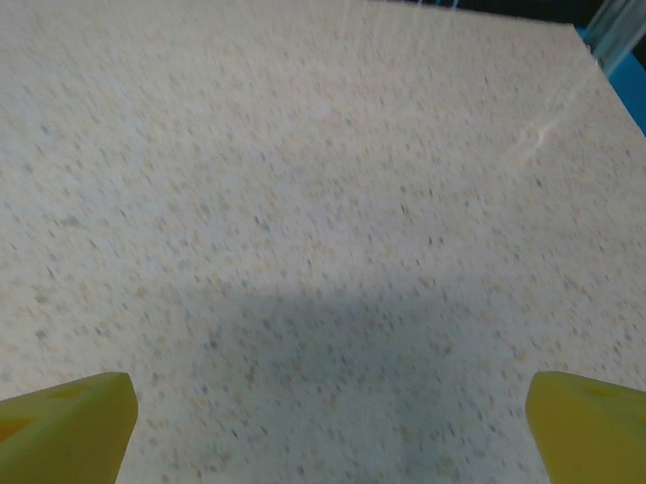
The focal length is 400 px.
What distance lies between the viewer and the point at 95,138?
238 millimetres

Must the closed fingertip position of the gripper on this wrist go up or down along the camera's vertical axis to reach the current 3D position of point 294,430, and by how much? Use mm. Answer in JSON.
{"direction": "down", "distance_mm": 43}

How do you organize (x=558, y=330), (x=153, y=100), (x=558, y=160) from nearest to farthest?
(x=558, y=330) < (x=153, y=100) < (x=558, y=160)

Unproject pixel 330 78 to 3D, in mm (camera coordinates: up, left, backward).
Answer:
(129, -5, -302)

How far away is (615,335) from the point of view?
0.21 m

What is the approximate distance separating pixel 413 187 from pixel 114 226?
0.17 metres

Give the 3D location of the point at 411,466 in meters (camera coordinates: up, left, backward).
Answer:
(-0.092, -0.036, -0.164)

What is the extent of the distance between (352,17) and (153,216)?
0.27 m

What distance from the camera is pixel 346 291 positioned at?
0.20 meters

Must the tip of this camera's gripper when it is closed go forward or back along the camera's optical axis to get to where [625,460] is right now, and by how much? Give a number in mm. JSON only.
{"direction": "back", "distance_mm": 28}

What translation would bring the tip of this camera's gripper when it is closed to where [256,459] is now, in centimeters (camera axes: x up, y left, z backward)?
(-5.1, 2.9, -6.5)

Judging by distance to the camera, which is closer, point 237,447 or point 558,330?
point 237,447

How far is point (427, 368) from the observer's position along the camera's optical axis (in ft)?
0.61

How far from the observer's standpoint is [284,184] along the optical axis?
23.8cm

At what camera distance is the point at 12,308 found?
177mm

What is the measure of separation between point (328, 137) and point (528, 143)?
15.0 centimetres

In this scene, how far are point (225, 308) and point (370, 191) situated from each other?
11.3 cm

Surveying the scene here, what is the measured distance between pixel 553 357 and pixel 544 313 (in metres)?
0.03

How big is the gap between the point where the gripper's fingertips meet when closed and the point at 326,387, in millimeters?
88

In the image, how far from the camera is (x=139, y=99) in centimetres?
26.2

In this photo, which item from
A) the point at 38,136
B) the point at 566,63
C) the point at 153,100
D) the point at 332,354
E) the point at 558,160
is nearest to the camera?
the point at 332,354

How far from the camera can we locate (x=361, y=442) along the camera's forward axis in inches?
6.55

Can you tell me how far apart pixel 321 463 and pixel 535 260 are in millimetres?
165

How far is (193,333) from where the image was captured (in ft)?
0.60

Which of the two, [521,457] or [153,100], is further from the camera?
[153,100]

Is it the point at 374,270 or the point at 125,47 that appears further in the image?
the point at 125,47

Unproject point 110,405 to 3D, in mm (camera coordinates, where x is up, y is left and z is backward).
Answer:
(-35, 47, -86)
